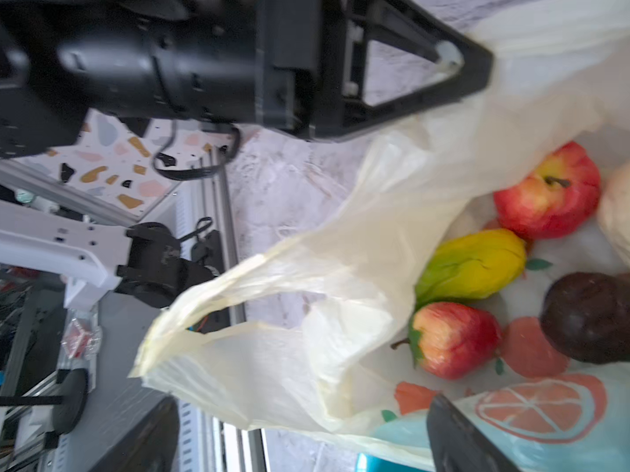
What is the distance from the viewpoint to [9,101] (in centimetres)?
13.1

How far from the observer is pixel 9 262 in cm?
29.3

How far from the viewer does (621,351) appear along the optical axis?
18.5 centimetres

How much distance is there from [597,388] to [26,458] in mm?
955

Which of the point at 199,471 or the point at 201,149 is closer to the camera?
the point at 199,471

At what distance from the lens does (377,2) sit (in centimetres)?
12.9

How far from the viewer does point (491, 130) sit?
15.7 cm

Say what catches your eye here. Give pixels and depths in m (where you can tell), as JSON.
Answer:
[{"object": "thin pale-yellow translucent plastic bag", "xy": [289, 382]}, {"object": "dark brown-purple round fruit", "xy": [599, 317], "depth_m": 0.189}, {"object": "yellow-green mango", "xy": [472, 264], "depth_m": 0.242}]

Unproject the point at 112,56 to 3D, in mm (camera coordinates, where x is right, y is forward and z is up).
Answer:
(-95, 135, 78)

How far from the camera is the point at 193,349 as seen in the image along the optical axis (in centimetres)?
19.0

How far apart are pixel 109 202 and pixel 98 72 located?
64.7 cm

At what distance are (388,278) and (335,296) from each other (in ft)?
0.099

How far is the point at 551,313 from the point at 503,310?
4.7 centimetres

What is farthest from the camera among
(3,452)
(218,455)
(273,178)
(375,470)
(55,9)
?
(3,452)

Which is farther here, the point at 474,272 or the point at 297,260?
the point at 474,272

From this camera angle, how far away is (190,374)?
0.618 ft

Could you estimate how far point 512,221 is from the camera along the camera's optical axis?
244mm

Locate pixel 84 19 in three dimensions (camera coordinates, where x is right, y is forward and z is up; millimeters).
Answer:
(-106, 132, 93)
